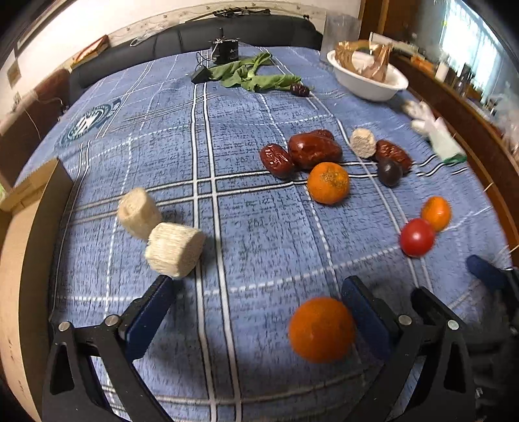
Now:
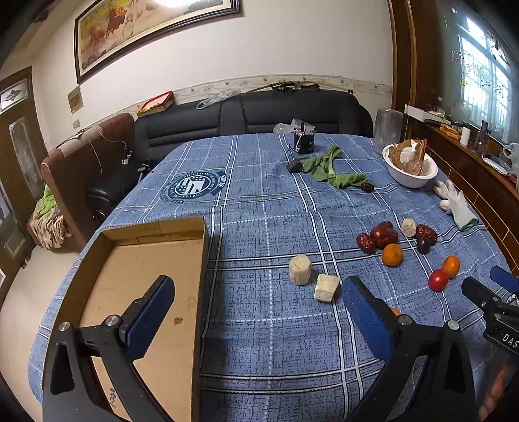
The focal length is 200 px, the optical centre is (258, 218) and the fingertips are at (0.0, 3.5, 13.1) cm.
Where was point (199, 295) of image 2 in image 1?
[32, 266]
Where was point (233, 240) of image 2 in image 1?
[92, 180]
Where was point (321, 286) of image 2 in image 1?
[154, 251]
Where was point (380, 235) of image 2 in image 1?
[305, 146]
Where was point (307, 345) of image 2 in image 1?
[149, 350]
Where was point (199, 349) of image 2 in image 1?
[43, 337]
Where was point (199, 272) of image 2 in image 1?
[29, 234]
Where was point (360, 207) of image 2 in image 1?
[280, 112]
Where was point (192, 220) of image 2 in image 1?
[48, 165]
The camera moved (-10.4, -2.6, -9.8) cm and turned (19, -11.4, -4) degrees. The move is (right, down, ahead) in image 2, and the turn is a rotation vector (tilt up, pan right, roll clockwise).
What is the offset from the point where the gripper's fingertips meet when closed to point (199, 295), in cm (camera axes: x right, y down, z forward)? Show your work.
In image 1: (32, 266)
Lens distortion: too large to triangulate
Depth by eye ≈ 18.9 cm
Right of the camera ≈ -6.1 cm
Down from the camera ≈ 8.0 cm
From the fingertips = (right, down, depth) - fingertips = (-6.1, 8.0, 18.9) - (0.0, 3.5, 13.1) = (-6.1, 4.5, 5.8) cm
Between the fingers? no
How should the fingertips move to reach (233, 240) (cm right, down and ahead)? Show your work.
In image 1: (92, 180)
Lens distortion: too large to triangulate
Depth by eye ≈ 29.0 cm
Right of the camera = (x - centre x) × depth / focal length = (233 - 258) × 29.0 / 200 = -3.6 cm
Down from the camera = (y - centre y) × depth / focal length = (240 - 218) × 29.0 / 200 = 3.2 cm
From the fingertips = (right, down, depth) - fingertips = (-3.6, 3.2, 29.0) - (0.0, 3.5, 13.1) = (-3.6, -0.3, 15.9) cm
Between the fingers? no
